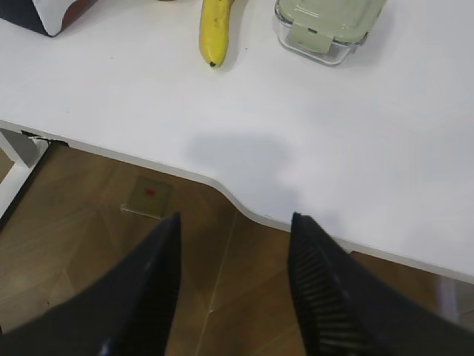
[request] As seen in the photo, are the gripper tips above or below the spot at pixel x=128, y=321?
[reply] The gripper tips appear above the spot at pixel x=128, y=321 in the photo.
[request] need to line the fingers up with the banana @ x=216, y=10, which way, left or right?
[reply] Left, as far as I can tell.
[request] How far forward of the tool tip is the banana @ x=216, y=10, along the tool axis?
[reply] The banana @ x=216, y=10: 34.1 cm.
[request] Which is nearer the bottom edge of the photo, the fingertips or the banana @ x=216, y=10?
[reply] The fingertips are nearer the bottom of the photo than the banana @ x=216, y=10.
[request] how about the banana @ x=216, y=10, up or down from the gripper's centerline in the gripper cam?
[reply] Up, in its own frame.
